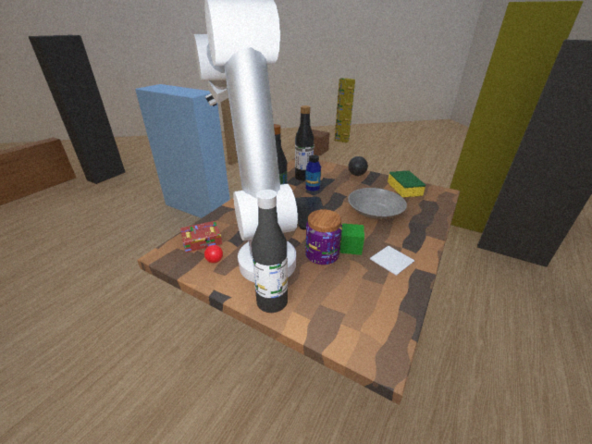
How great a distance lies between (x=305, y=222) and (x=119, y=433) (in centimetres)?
103.6

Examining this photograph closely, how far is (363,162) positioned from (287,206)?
54.1 cm

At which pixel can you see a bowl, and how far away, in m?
(376, 203), 0.891 m

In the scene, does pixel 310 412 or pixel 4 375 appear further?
pixel 4 375

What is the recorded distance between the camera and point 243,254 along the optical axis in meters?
0.64

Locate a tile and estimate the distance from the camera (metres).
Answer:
(392, 260), 0.682 metres

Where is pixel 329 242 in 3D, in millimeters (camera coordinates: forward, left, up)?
(632, -70, -43)

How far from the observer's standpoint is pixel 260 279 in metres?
0.52

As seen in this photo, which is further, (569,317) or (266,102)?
(569,317)

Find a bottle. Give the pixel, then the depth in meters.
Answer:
(269, 256), 0.487 meters

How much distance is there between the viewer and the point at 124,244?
1.99m

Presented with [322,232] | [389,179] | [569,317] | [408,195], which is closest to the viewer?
[322,232]

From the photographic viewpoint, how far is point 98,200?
2.47 meters

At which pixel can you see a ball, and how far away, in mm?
(213, 253), 650 mm

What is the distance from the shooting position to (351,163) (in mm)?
1024

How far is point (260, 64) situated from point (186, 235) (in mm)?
408

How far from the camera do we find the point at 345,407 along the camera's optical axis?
116.4 cm

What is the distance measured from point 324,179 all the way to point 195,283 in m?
0.57

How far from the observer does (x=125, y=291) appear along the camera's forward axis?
164.8cm

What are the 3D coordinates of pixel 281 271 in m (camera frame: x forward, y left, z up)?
(0.515, 0.024, -0.083)

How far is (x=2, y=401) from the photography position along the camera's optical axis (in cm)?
117.3
